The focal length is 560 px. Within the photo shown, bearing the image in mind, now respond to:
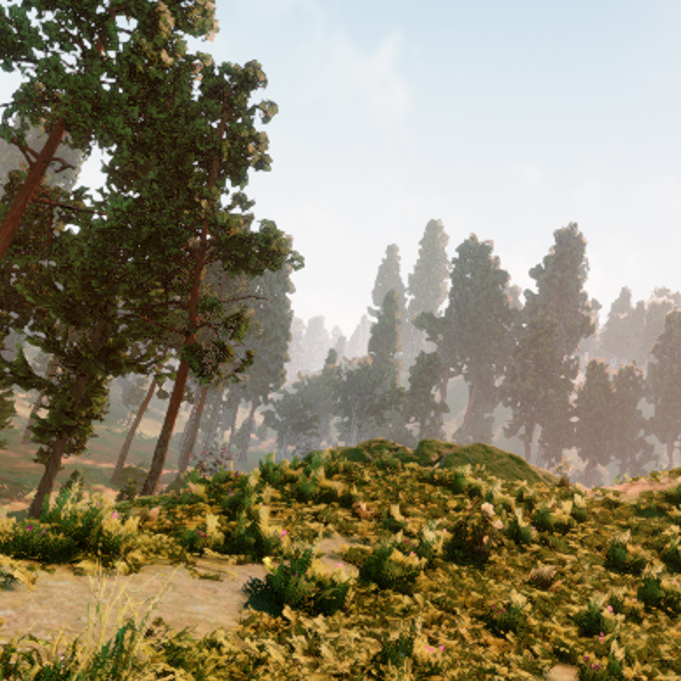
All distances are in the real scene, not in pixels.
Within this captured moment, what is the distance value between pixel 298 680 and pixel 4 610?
1.63 m

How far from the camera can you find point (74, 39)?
1314 inches

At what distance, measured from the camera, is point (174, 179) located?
32732mm

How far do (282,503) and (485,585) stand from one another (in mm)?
3449

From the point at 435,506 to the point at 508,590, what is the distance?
10.8 feet

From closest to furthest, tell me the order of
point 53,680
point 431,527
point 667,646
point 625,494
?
point 53,680
point 667,646
point 431,527
point 625,494

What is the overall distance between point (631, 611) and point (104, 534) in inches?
242

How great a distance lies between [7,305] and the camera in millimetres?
47021

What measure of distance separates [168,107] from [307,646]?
35413 mm

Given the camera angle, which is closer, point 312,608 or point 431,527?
point 312,608

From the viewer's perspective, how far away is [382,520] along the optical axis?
323 inches

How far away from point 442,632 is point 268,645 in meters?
2.14

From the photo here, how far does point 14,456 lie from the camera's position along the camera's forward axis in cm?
6964

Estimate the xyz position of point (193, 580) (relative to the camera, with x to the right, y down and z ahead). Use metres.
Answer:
(-1.17, 1.98, 4.96)

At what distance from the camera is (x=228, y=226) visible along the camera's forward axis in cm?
3077

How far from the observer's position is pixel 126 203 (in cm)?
2897

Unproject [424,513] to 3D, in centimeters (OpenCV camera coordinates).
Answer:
(147, 289, 938)

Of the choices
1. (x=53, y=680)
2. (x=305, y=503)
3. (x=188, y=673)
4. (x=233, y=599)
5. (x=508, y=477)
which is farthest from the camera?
(x=508, y=477)

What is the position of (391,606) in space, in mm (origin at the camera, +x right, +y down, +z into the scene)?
(494, 2364, 5070)

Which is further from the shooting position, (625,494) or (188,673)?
(625,494)

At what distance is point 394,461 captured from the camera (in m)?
12.3

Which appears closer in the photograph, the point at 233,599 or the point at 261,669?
the point at 261,669

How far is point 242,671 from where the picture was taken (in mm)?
3221
